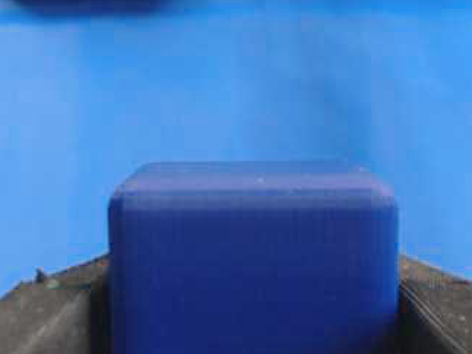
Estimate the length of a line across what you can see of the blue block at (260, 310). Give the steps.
Real size ≈ 4.2 cm
Endpoints: (110, 310), (396, 310)
Apparent size = 396 − 110 = 286 px
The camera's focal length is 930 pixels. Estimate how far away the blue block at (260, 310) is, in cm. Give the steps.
Depth = focal length × real size ÷ apparent size = 930 × 4.2 ÷ 286 = 13.7 cm
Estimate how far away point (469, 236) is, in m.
0.470
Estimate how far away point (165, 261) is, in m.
0.133
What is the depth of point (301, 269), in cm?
13.2
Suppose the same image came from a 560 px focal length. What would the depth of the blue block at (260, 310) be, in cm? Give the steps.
Depth = focal length × real size ÷ apparent size = 560 × 4.2 ÷ 286 = 8.2 cm
